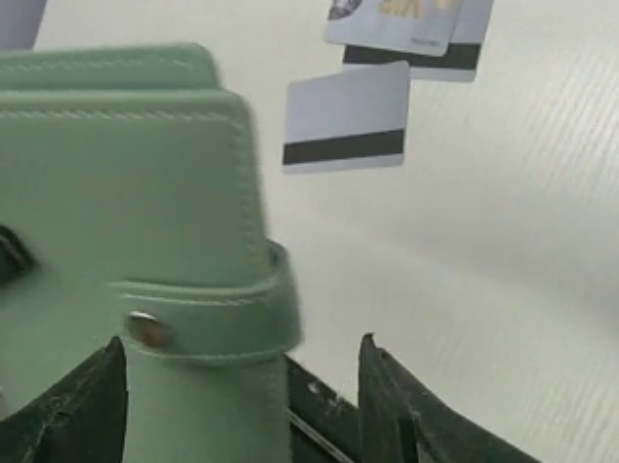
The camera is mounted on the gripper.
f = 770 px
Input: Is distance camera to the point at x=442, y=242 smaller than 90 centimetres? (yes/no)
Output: yes
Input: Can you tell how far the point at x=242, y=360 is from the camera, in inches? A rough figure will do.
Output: approximately 6 inches
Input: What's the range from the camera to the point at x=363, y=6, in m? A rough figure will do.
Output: approximately 0.42 metres
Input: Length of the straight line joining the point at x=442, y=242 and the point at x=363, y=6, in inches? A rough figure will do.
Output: approximately 6 inches
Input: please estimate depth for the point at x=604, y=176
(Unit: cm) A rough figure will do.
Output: approximately 32 centimetres
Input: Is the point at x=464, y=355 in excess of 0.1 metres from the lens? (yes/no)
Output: yes
